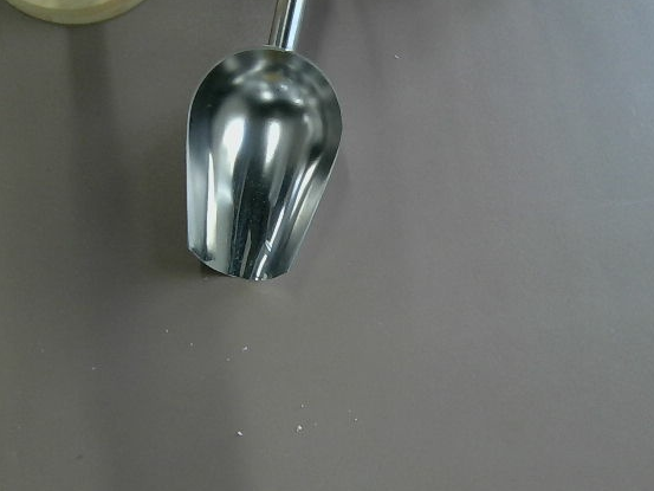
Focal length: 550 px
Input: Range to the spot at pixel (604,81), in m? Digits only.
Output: 0.389
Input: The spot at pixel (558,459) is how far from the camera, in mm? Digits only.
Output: 369
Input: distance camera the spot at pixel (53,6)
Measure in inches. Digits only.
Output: 14.7
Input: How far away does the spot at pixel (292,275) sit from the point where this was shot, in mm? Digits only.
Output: 374
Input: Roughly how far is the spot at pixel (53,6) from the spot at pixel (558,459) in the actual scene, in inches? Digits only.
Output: 18.2
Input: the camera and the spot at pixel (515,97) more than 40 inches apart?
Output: No.
